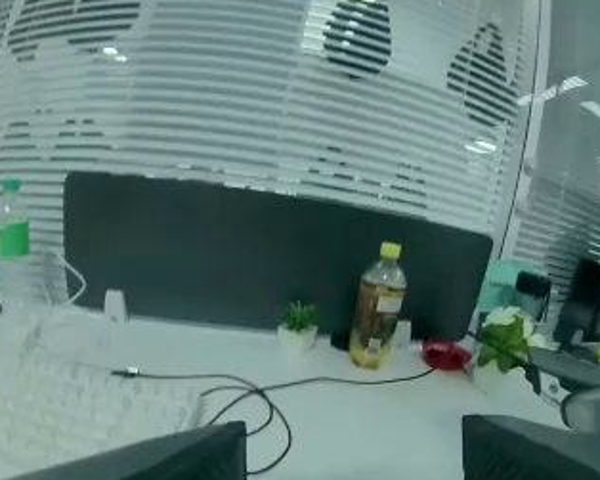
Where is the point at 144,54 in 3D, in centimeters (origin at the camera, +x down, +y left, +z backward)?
(-34.9, 29.6, -48.8)

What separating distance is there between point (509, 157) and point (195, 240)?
0.646m

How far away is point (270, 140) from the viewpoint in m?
0.520

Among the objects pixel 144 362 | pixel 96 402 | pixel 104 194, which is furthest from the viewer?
pixel 104 194

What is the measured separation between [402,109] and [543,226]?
0.439m

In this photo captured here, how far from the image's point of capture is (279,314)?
49.1 centimetres

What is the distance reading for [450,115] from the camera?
523mm

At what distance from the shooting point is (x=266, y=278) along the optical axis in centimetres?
47.9

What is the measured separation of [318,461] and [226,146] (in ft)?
1.645

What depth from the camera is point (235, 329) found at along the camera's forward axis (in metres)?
0.495

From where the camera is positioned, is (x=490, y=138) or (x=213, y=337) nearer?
(x=213, y=337)

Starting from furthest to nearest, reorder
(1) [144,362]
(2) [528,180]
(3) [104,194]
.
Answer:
(2) [528,180]
(3) [104,194]
(1) [144,362]

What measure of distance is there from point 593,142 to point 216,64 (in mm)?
902

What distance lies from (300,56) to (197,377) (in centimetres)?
55.7

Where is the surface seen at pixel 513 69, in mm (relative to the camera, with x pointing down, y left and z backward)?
(-405, -454, -506)

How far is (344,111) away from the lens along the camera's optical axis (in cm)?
52.1

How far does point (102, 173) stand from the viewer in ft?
1.449

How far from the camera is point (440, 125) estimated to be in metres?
0.525

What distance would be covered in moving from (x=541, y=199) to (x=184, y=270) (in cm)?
76.7

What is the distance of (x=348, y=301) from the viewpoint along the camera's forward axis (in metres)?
0.493

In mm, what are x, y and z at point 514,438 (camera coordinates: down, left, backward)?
(50, -54, -50)

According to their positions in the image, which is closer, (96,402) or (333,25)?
(96,402)

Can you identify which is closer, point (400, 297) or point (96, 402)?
point (96, 402)
